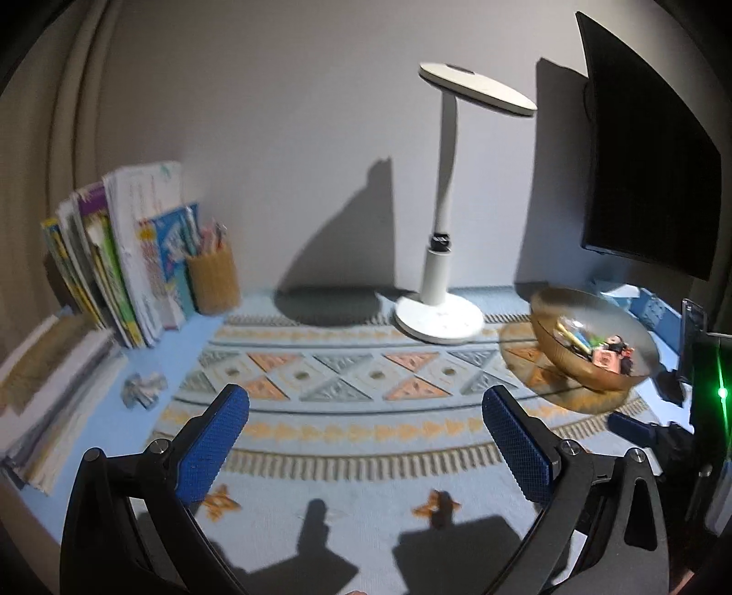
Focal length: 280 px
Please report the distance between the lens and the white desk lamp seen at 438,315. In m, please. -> 0.463 metres
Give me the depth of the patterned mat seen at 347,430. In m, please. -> 0.281 metres
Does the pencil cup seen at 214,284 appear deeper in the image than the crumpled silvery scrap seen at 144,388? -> Yes
